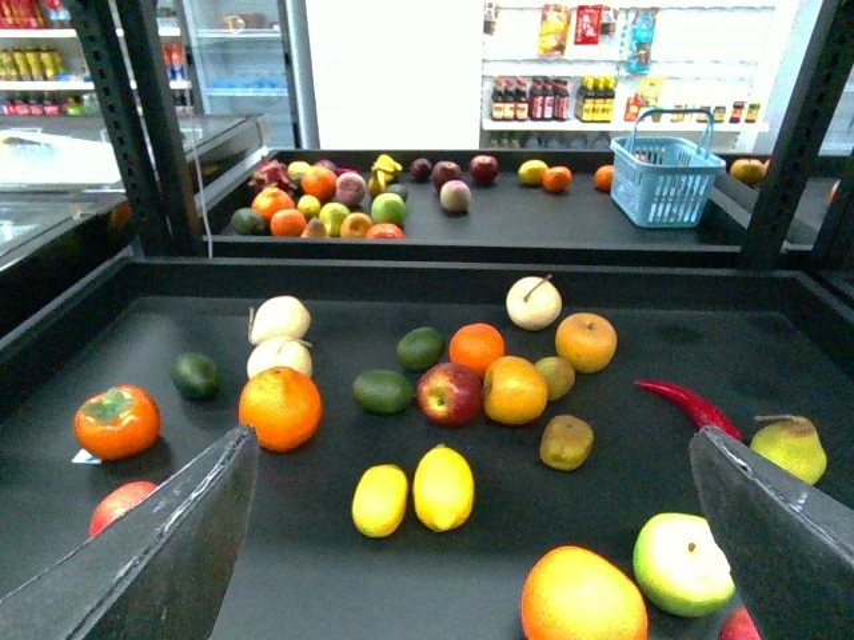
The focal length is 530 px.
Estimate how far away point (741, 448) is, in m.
0.092
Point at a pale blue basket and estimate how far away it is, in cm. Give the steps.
Location: (662, 187)
Edges: (615, 167), (725, 167)
Size in the image = 725 - 615 = 110 px
Physical size: about 28.0 cm
Distance from the camera = focal length * physical size / size in the image = 530 * 28.0 / 110 = 134.9 cm
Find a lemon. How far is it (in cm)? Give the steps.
Location: (443, 486)
Edges: (443, 446), (443, 531)
Size in the image = 531 - 446 = 85 px
Physical size: about 8.8 cm
Distance from the camera = focal length * physical size / size in the image = 530 * 8.8 / 85 = 54.9 cm
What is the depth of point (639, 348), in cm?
84.6
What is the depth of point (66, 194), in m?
1.030
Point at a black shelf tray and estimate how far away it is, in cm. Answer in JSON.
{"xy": [751, 340], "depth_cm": 86.6}
